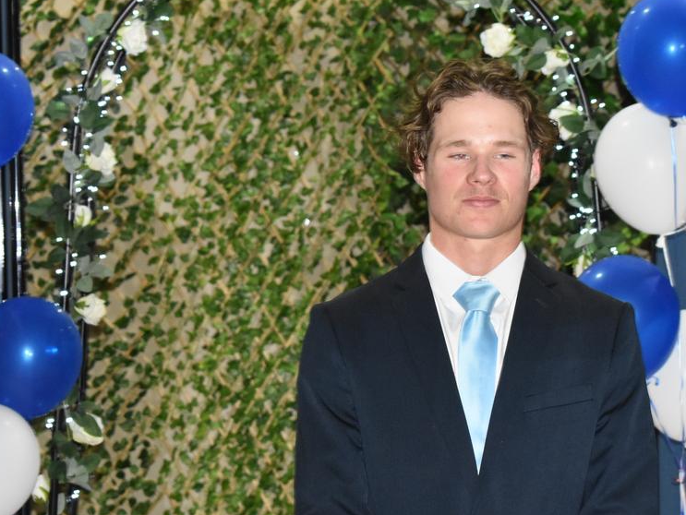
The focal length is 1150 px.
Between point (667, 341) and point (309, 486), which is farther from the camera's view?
point (667, 341)

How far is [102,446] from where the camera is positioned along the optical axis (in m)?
4.03

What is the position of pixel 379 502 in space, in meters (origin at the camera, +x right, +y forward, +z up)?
(0.05, 1.67, -0.35)

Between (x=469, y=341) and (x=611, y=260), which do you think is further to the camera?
(x=611, y=260)

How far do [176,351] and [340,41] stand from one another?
4.02 feet

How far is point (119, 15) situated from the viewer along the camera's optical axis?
3043 mm

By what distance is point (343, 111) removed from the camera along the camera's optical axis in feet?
13.2

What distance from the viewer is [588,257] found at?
3178 mm

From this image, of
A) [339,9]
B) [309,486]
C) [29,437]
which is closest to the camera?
[309,486]

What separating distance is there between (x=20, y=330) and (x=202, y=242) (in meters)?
1.42

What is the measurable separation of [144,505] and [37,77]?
1513mm

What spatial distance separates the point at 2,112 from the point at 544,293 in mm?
1450

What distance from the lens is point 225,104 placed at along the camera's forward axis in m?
4.01

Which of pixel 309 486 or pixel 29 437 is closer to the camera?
pixel 309 486

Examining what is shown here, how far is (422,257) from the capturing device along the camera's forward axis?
5.89 feet

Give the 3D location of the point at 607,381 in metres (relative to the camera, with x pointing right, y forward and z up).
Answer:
(0.39, 1.70, -0.18)

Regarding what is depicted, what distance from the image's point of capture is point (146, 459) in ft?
13.1

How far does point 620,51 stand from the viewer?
116 inches

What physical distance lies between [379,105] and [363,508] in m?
2.49

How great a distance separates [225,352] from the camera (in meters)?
4.01

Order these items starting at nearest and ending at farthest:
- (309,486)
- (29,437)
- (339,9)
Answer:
(309,486)
(29,437)
(339,9)

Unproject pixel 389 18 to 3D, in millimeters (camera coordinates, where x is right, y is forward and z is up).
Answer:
(162, 4044, 840)

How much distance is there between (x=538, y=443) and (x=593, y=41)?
2710mm
